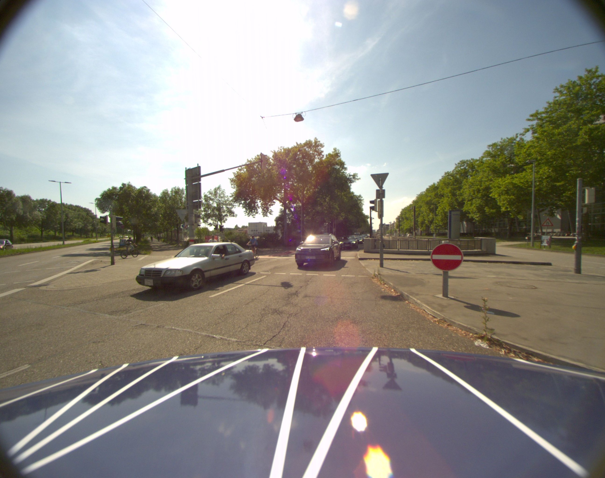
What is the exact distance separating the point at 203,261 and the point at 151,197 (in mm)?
27443

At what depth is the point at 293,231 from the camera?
3395cm

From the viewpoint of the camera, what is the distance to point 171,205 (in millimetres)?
31810

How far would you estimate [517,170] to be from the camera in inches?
1242

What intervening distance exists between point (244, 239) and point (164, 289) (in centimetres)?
2418

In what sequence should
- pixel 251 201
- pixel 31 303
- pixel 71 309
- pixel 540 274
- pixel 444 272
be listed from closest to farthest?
1. pixel 444 272
2. pixel 71 309
3. pixel 31 303
4. pixel 540 274
5. pixel 251 201

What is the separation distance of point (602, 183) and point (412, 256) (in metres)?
22.8

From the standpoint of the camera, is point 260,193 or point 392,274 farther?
point 260,193

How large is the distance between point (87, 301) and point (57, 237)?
97084mm

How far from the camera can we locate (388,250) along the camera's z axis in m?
14.9

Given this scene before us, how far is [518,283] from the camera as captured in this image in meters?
6.14

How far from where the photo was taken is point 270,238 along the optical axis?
2987 cm

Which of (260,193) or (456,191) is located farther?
(456,191)

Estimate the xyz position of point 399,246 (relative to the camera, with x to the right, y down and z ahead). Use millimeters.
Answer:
(6486, 329, 14446)

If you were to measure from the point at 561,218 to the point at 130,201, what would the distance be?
83172 mm

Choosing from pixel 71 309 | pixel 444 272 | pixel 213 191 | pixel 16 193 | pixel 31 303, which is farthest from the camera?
pixel 16 193

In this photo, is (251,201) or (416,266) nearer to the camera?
(416,266)

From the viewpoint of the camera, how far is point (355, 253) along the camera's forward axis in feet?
60.9

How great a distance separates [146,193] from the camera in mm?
27052

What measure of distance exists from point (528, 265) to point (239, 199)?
2961 cm

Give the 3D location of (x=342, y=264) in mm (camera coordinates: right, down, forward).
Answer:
(2189, 1314, 11967)

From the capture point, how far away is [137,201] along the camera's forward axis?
26.5 m

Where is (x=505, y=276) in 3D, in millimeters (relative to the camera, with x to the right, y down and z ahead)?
(7536, 1311, 7915)
